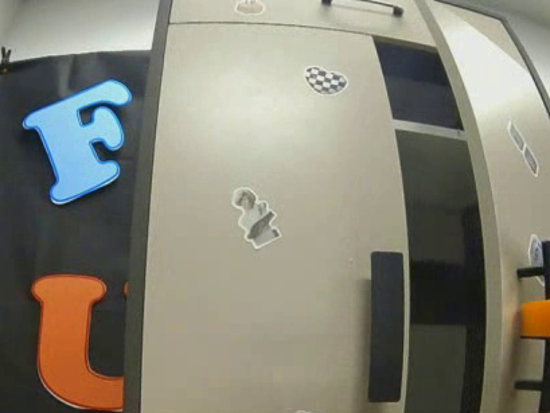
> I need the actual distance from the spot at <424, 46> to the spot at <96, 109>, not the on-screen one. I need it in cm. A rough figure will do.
72 cm
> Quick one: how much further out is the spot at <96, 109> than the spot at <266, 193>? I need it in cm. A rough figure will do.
51 cm
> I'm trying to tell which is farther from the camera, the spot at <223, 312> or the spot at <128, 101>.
the spot at <128, 101>
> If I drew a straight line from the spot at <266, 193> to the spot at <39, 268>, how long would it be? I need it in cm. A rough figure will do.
59 cm
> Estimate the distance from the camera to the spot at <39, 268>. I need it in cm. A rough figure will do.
76 cm
